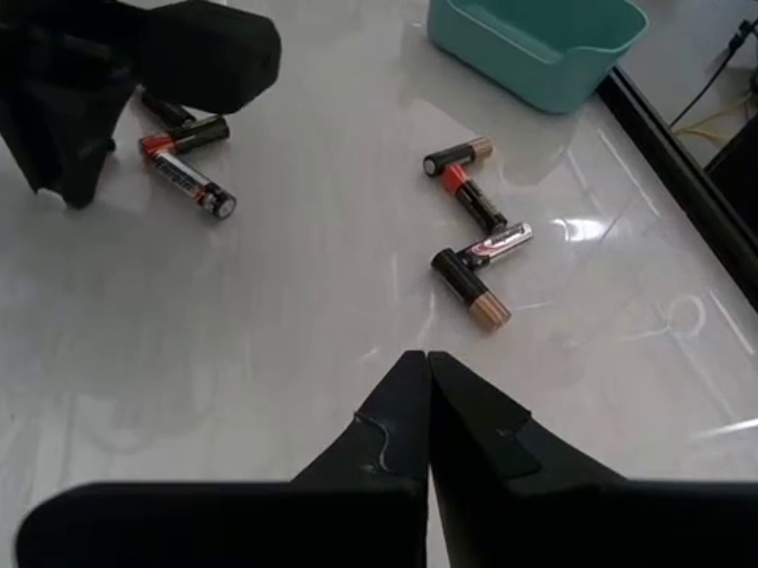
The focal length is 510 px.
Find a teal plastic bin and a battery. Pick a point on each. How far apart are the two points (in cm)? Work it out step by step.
Teal plastic bin: at (544, 65), depth ≈ 35.6 cm
Battery: at (188, 180), depth ≈ 26.1 cm
Difference across the image ≈ 23.6 cm
Depth difference = 35.6 - 26.1 = 9.5 cm
Distance = √(difference across the image² + depth difference²) = √(23.6² + 9.5²) = 25.4 cm
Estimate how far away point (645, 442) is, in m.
0.242
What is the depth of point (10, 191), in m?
0.250
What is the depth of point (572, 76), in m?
0.355
